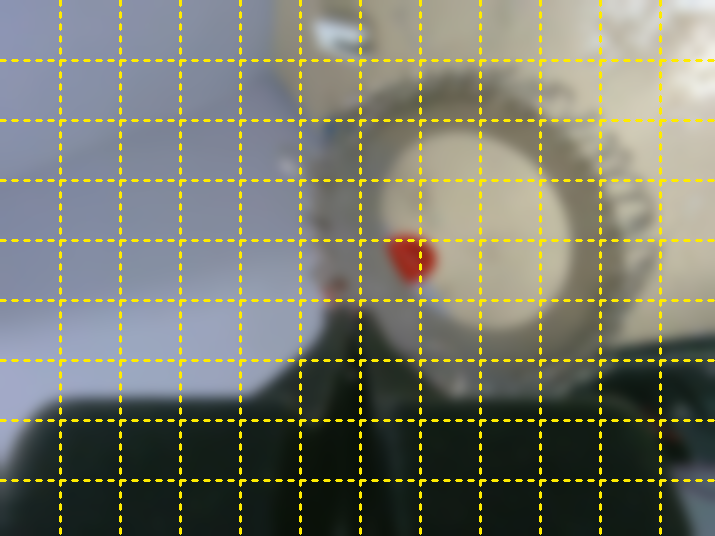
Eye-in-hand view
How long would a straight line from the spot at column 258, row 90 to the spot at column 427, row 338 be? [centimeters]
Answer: 84.8 centimeters.
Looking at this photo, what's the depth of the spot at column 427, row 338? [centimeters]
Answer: 15.0 centimeters.
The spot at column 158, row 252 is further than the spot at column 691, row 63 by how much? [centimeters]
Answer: 43.9 centimeters.
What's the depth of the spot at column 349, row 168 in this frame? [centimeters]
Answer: 16.9 centimeters.
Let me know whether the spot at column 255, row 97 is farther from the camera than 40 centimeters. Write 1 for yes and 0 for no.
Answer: 1
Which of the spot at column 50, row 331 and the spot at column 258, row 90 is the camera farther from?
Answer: The spot at column 258, row 90.
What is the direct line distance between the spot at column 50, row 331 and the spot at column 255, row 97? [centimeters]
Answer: 55.0 centimeters.
